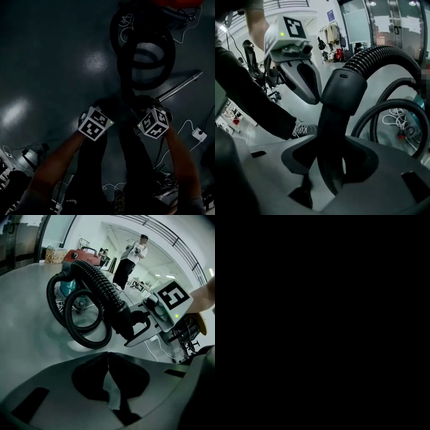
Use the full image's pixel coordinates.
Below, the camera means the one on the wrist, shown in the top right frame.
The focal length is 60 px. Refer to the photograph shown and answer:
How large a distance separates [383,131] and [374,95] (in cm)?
37.7

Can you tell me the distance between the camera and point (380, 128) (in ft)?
0.994

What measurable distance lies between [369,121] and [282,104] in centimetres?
117.0

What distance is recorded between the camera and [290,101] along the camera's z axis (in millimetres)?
936

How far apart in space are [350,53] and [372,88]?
2.011 meters

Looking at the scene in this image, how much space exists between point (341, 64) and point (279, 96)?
2.002 m

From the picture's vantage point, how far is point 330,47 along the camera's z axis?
1.943 metres

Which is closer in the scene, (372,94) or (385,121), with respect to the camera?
(385,121)

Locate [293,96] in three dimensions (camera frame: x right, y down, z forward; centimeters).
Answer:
(-48.6, -17.3, 101.6)

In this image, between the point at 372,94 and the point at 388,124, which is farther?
the point at 372,94

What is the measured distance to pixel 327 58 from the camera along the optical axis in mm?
2335

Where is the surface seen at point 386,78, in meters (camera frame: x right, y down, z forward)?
(0.943, -0.434, 0.613)

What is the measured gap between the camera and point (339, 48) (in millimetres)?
1755

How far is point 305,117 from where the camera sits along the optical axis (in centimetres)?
59.7

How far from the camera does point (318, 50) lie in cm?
236.8

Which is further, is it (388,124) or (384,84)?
(384,84)

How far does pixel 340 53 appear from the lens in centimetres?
177.2
